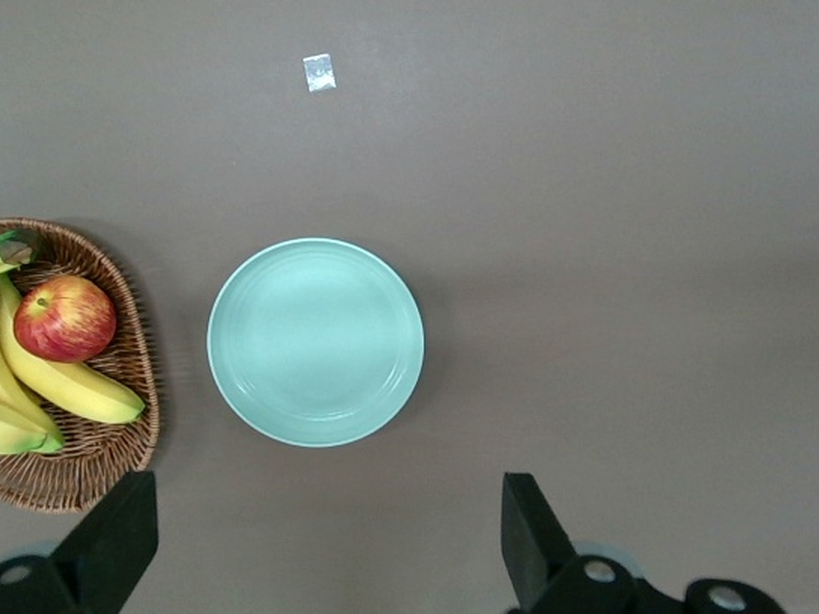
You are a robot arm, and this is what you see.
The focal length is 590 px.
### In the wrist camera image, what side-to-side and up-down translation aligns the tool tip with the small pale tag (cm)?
3.4 left; 20.2 up

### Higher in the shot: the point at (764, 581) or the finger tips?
the finger tips

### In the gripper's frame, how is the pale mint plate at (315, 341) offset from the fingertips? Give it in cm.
4.0 left; 4.5 down; 38.6 forward

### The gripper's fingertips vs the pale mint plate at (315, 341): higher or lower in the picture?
lower

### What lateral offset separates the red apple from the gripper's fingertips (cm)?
23.9 left

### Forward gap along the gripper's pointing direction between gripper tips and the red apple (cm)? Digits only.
31.2

